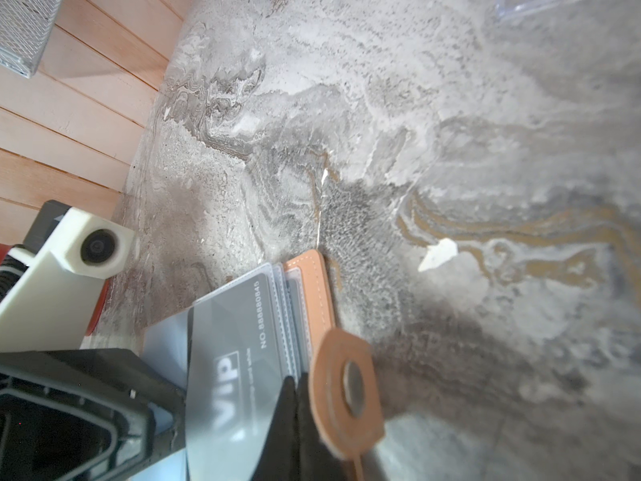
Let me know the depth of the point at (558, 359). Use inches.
The depth is 2.7 inches.
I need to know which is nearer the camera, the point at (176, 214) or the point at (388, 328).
The point at (388, 328).
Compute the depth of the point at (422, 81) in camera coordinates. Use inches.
The point at (422, 81) sits about 4.3 inches away.
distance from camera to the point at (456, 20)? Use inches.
The point at (456, 20) sits about 4.2 inches away.
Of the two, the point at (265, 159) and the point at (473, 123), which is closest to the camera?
The point at (473, 123), by the look of it.
